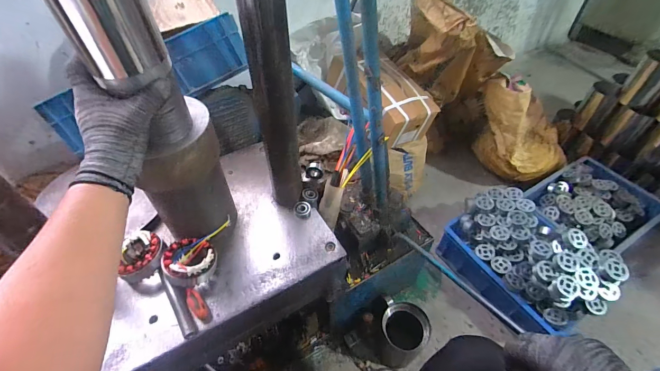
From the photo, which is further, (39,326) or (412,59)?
(412,59)

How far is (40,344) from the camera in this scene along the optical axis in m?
0.246

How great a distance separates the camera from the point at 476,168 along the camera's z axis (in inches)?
57.63

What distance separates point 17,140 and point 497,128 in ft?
5.005

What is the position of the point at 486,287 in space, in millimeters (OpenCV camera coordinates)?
(460, 299, 969)

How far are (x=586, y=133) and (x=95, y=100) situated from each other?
1.664 m

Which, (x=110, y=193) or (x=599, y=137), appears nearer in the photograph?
(x=110, y=193)

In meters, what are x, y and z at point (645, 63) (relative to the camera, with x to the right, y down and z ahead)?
(1.086, -0.421, 1.138)

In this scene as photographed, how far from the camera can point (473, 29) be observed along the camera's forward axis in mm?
967

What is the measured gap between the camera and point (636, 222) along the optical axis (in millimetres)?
1107

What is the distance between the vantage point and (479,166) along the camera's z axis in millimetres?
1446

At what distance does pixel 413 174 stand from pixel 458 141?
1.234 feet

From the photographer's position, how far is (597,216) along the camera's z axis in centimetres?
108.2

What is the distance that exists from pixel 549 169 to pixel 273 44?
124.2 cm

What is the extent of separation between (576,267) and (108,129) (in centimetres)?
100.9

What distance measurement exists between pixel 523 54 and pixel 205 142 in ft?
7.862

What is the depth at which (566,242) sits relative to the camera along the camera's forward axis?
0.863 m

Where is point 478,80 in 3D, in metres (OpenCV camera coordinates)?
(0.535, -0.379, 1.193)

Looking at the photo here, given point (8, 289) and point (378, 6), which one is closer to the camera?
point (8, 289)

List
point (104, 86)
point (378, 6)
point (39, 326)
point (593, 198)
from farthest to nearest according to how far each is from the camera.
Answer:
point (378, 6) > point (593, 198) > point (104, 86) > point (39, 326)

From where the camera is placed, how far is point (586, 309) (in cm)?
85.8

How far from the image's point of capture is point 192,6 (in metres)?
0.738

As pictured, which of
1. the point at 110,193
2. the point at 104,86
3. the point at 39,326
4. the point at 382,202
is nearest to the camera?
the point at 39,326
